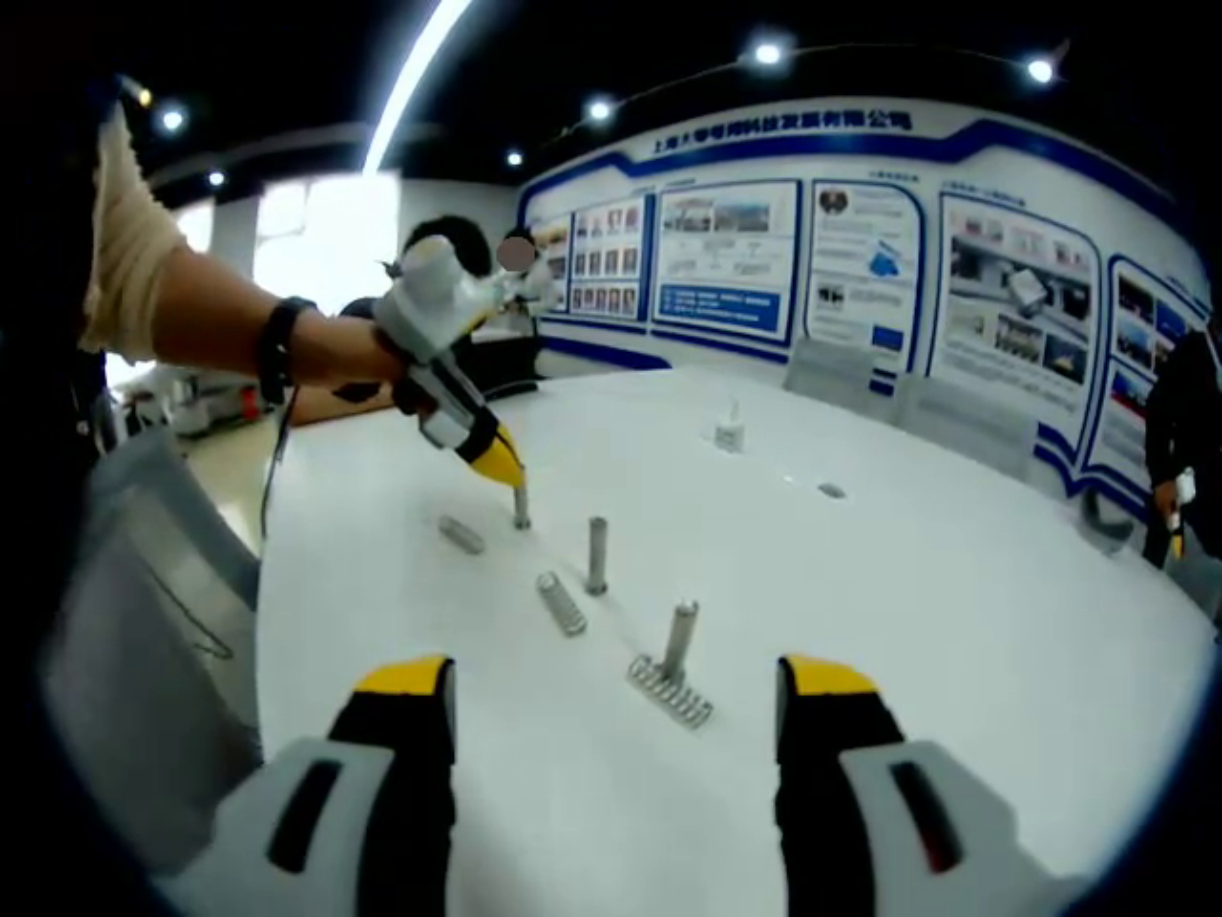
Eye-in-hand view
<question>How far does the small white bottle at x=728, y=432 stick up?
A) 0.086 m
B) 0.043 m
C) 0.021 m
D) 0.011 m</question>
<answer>B</answer>
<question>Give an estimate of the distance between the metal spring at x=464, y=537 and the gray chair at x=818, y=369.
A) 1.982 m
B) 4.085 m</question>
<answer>A</answer>
